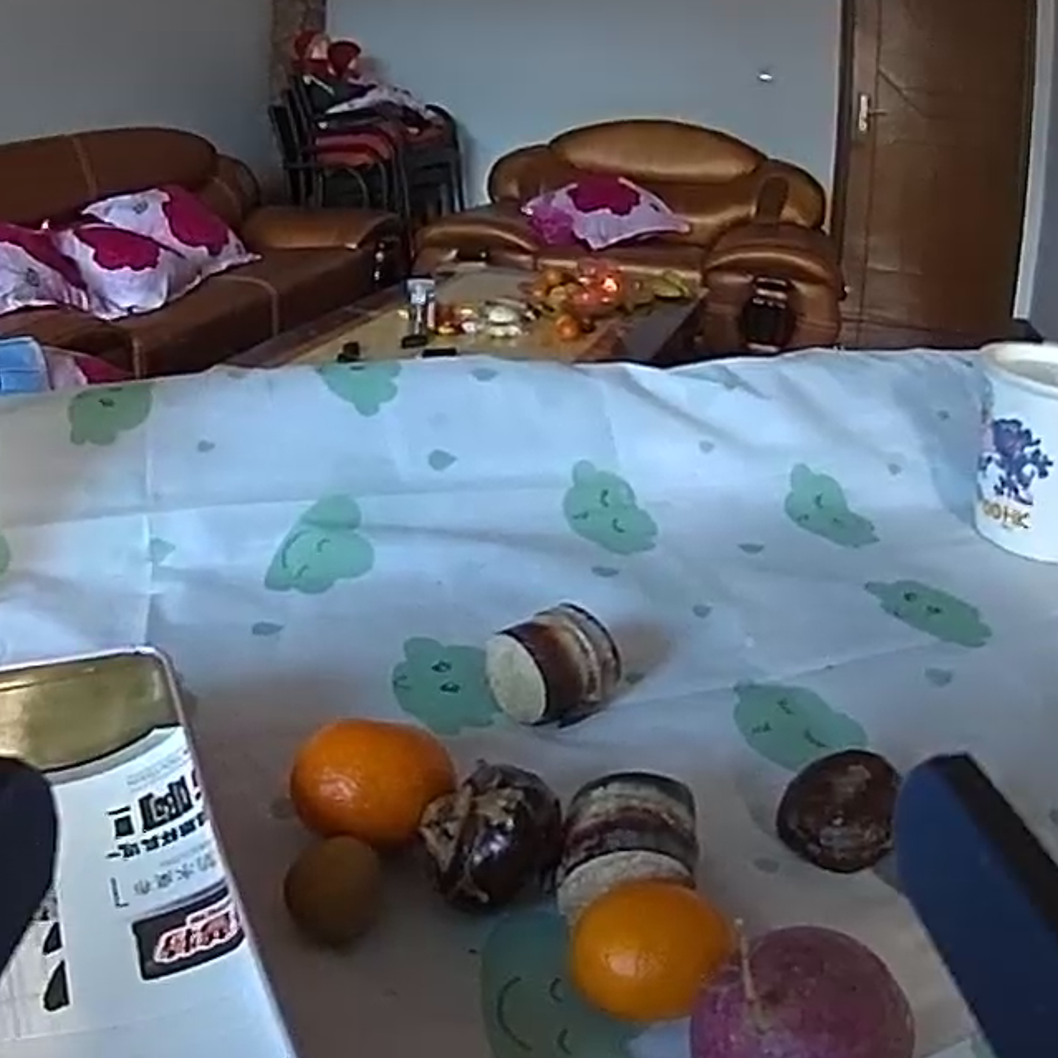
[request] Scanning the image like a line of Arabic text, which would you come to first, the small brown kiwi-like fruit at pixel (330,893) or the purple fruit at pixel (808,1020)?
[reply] the purple fruit
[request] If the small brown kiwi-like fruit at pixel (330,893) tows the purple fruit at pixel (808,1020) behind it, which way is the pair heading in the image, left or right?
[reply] left
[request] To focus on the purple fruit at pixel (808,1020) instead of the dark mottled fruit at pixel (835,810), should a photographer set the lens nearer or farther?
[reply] nearer
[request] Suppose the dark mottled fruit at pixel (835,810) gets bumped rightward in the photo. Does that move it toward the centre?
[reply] no
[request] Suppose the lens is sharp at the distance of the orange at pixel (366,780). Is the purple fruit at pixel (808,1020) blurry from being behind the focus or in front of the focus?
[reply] in front of the focus
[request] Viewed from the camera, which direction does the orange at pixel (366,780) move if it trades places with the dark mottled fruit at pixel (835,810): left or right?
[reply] right
